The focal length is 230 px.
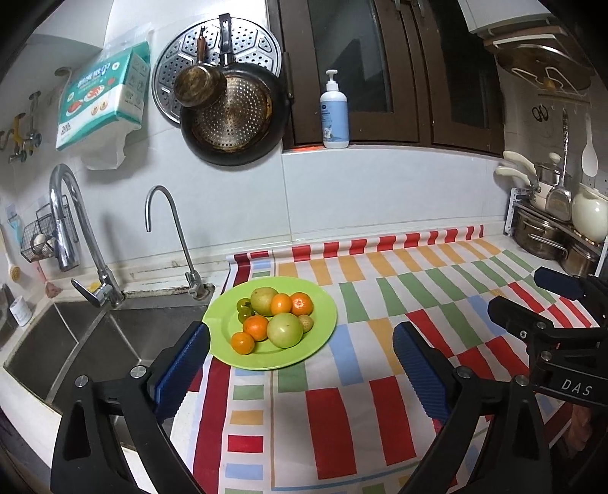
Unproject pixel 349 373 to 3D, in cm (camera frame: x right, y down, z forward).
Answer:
(6.2, 14.8, 27.2)

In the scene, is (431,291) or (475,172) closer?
(431,291)

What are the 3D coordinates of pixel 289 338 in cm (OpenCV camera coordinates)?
(-1.6, 10.7, 29.9)

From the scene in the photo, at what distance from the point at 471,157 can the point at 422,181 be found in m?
0.19

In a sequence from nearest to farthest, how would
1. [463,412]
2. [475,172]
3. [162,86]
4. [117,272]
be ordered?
[463,412] → [162,86] → [475,172] → [117,272]

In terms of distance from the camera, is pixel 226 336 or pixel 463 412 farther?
pixel 226 336

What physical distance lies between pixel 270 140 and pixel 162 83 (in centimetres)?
29.8

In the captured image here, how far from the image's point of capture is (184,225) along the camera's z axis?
0.51 metres

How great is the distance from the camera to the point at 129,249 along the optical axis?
0.52 meters

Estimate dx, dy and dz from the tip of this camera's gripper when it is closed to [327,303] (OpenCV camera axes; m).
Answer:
(0.043, 0.040, 0.249)

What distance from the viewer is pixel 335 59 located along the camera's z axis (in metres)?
0.42

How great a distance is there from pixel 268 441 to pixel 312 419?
5.6 cm

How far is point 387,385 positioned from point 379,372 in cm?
2.4

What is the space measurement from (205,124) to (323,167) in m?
0.27

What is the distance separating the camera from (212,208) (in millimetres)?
500

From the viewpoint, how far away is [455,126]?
49.3 centimetres

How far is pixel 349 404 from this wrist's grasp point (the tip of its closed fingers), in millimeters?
179

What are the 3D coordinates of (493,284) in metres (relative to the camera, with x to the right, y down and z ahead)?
(0.416, 0.055, 0.376)

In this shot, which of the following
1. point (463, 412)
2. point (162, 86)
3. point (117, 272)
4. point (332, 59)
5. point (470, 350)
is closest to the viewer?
point (463, 412)

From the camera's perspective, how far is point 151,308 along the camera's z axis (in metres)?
0.46

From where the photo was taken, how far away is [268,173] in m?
0.47

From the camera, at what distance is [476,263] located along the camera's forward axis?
1.498 ft

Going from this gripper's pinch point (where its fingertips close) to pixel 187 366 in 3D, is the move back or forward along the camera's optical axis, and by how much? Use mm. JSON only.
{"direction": "back", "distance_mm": 48}

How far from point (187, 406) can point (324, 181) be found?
19.22 inches

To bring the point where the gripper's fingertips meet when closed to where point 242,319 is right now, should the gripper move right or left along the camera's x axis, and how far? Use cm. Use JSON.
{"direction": "left", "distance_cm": 9.3}

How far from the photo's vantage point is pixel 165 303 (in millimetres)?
472

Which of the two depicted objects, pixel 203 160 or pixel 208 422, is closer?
pixel 208 422
